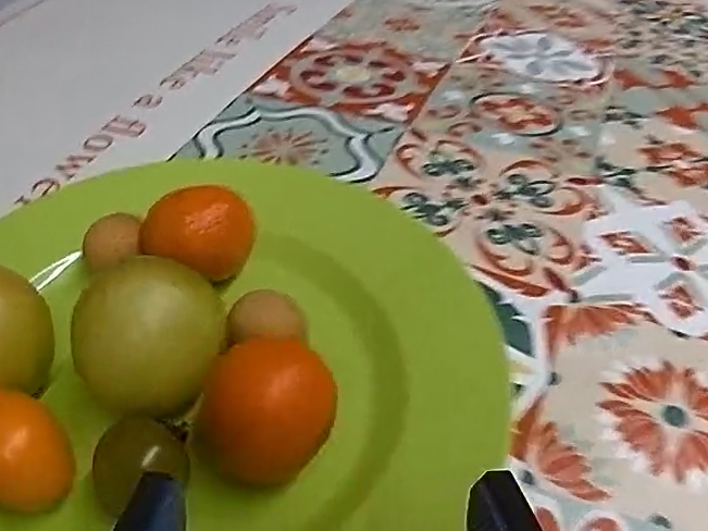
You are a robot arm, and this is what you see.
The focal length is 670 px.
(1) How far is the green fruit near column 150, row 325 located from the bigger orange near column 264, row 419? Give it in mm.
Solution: 43 mm
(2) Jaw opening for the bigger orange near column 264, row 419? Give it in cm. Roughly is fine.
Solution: 4 cm
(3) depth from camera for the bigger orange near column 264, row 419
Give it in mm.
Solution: 172 mm
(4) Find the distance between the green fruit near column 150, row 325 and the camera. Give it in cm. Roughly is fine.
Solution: 19 cm
